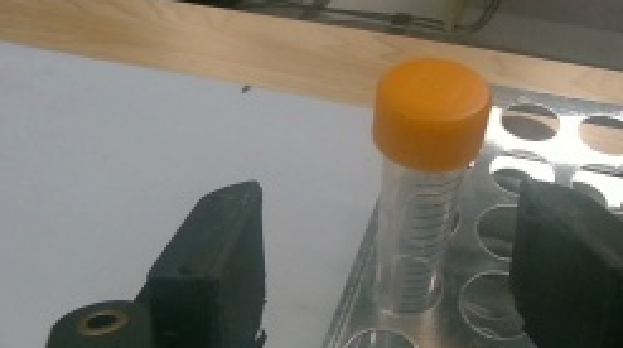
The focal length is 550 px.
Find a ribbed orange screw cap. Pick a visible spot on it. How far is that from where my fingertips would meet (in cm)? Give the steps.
Where the fingertips would meet: at (393, 261), depth: about 11.2 cm
Ribbed orange screw cap: at (435, 97), depth: about 9.5 cm
Forward = object depth - fingertip depth = 9.5 - 11.2 = -1.7 cm
Right of the fingertips: about 0.6 cm
Down from the fingertips: about -3.0 cm
Total distance = sqrt(forward^2 + right^2 + down^2) = sqrt((-1.7)^2 + 0.6^2 + (-3.0)^2) = 3.5 cm
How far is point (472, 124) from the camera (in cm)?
9.4
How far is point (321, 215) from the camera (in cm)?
24.9
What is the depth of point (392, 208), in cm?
11.5
